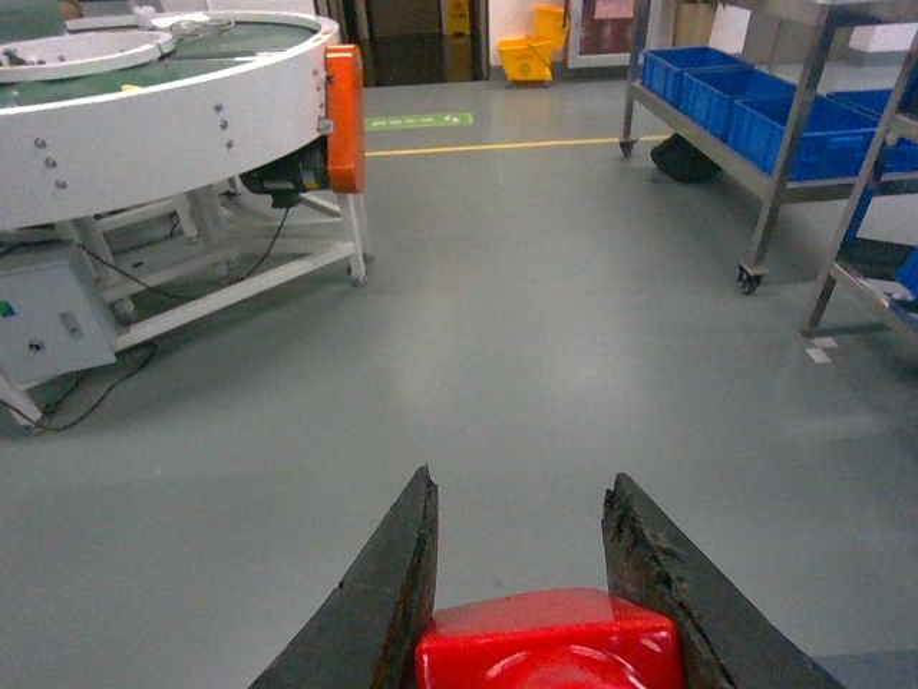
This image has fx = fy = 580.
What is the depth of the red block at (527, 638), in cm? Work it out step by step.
Actual size ≈ 3.4 cm
Opposite edges: (422, 638), (677, 638)
Size in the image = 677 - 422 = 255 px
Distance from the camera = focal length · actual size / size in the image = 580 · 3.4 / 255 = 7.7 cm
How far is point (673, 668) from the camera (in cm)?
7.0
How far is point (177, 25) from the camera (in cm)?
221.2
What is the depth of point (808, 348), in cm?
182.5
